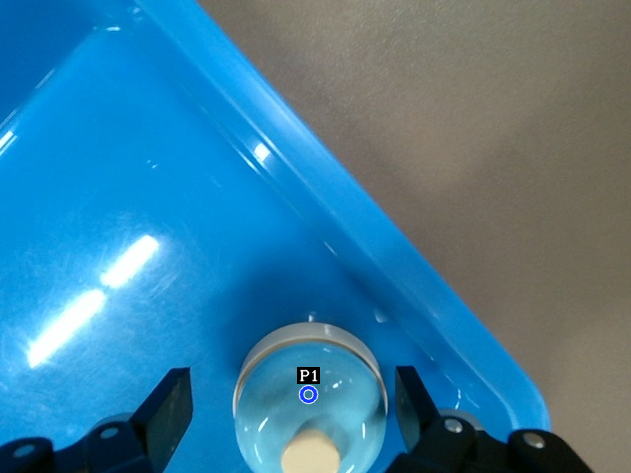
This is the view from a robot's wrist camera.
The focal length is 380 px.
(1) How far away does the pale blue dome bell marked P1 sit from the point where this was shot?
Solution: 5.3 inches
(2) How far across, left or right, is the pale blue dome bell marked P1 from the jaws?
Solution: right by 0.3 inches
